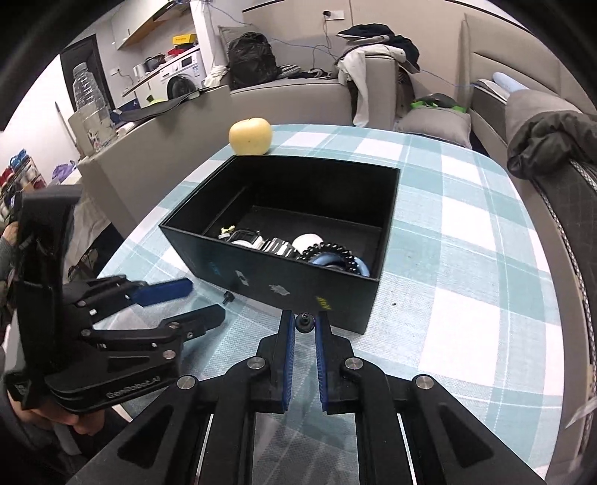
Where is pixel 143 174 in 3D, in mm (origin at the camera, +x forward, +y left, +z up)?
(331, 306, 158)

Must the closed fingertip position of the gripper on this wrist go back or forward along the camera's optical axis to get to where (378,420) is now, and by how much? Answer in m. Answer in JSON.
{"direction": "back", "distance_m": 0.080}

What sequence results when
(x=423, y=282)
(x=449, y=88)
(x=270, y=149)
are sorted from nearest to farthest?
(x=423, y=282) → (x=270, y=149) → (x=449, y=88)

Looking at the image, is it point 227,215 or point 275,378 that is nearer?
point 275,378

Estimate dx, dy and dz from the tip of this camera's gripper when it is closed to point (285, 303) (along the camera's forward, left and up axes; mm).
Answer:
(38, 16, 3)

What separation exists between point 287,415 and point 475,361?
14.8 cm

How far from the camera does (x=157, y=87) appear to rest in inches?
58.89

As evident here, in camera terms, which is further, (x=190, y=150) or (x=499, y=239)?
(x=190, y=150)

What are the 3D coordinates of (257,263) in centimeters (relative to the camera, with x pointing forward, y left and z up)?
(13.8, 2.9, -0.3)

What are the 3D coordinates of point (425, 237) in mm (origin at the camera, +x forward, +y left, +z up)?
(214, -124, 21)

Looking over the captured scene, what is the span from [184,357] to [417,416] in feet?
0.581

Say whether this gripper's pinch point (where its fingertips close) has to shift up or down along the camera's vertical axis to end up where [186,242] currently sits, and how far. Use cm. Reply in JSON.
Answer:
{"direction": "up", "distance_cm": 4.8}

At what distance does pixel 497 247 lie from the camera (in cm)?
19.3

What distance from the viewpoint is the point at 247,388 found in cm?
6.4

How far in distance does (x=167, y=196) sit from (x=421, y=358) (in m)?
0.420

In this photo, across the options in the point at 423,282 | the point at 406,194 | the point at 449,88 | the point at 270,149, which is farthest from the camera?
the point at 449,88

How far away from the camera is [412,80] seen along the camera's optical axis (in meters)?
1.204

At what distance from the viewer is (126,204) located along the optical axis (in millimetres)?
322

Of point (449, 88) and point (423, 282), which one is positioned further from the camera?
point (449, 88)

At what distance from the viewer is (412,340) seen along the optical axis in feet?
0.500

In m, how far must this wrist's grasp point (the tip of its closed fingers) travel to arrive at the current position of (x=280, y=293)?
0.036

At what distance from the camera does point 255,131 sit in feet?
1.057

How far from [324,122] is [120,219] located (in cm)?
120.9

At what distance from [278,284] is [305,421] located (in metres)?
0.097

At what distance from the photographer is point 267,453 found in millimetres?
111

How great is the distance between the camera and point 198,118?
386 millimetres

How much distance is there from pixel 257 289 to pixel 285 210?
0.119m
